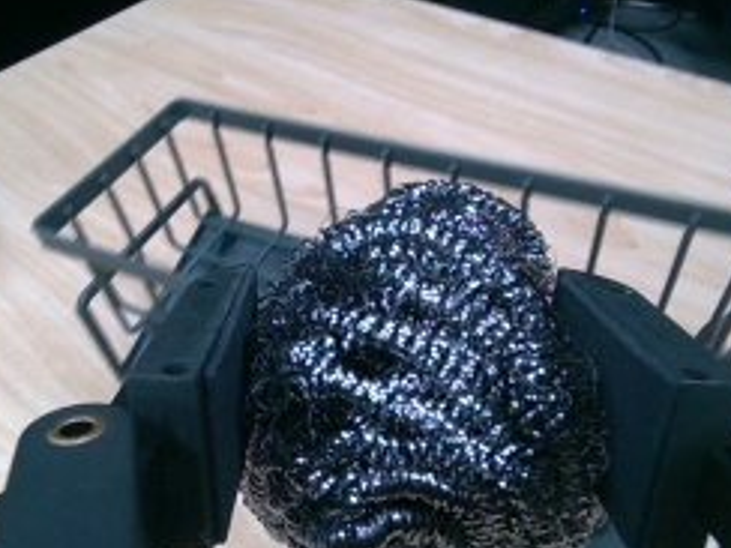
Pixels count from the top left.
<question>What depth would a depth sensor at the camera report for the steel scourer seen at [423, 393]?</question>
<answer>about 8.0 cm</answer>
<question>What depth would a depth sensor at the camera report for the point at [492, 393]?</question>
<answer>about 8.1 cm</answer>
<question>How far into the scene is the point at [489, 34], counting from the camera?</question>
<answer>about 51.1 cm</answer>
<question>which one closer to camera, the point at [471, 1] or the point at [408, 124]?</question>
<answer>the point at [408, 124]</answer>
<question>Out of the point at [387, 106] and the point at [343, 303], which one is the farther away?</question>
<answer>the point at [387, 106]</answer>
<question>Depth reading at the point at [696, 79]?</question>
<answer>about 44.4 cm</answer>
